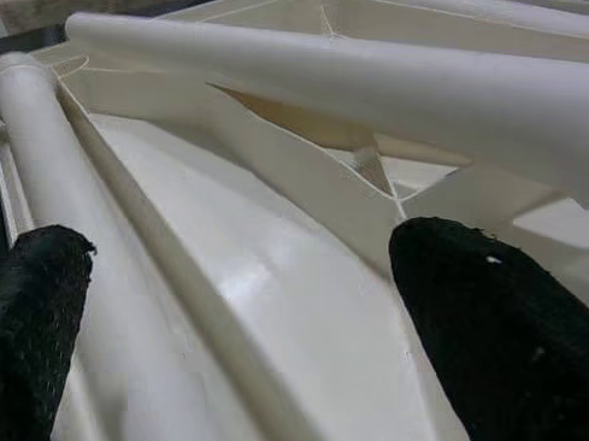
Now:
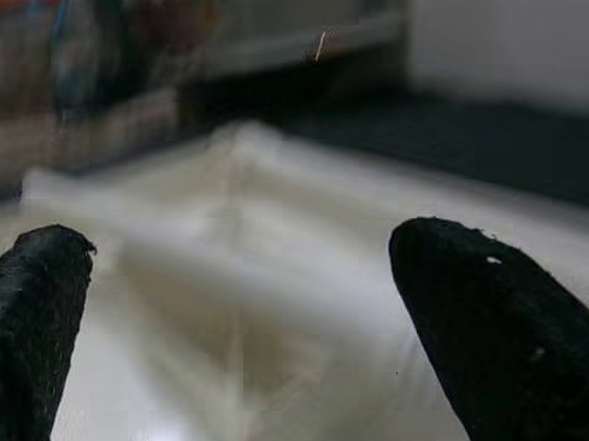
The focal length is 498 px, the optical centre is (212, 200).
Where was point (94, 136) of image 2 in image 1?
out of view
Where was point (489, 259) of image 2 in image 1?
on the gripper
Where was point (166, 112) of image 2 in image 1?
out of view
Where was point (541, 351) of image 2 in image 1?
on the gripper
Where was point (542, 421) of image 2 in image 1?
on the gripper
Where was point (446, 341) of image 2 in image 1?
on the gripper
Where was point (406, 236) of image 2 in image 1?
on the gripper
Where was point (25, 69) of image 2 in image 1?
out of view
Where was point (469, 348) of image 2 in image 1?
on the gripper
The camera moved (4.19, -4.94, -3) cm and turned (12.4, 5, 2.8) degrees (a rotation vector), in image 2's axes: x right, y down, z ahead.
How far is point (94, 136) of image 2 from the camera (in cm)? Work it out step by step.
Same point in image 1: out of view, so can't triangulate
Estimated depth ≈ 103.9 cm
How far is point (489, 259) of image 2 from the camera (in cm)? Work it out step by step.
Same point in image 1: it moves with the camera, so can't triangulate
Estimated depth ≈ 7.6 cm
